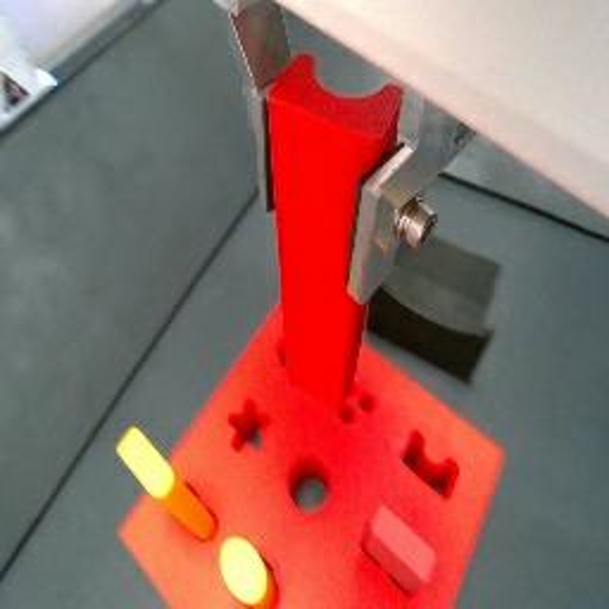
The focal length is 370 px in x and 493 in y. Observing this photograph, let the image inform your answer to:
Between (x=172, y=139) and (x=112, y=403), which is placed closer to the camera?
(x=112, y=403)

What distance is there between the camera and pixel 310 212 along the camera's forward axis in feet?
0.489

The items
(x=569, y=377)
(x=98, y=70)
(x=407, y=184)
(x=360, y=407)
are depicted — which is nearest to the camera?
(x=407, y=184)

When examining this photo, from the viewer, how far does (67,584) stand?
1.091 feet

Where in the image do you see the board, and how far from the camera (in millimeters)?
(286, 479), 312 millimeters

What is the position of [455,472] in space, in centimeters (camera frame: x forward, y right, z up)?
(31.0, 13.3, -10.4)

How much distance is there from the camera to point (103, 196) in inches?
16.07

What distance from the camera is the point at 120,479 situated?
0.371m

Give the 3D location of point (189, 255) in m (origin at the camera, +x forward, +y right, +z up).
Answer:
(0.466, -0.135, 0.048)

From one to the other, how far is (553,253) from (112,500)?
546 millimetres

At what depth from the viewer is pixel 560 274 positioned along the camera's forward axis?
44.6 centimetres

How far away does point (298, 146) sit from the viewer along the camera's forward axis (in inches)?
5.20

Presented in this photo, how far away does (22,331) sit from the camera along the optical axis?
1.165ft

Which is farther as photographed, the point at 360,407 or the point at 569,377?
the point at 569,377

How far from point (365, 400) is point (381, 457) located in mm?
45

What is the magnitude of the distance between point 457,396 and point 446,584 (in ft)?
0.506

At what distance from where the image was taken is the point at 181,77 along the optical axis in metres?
0.474

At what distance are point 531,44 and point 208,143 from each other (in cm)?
47.7
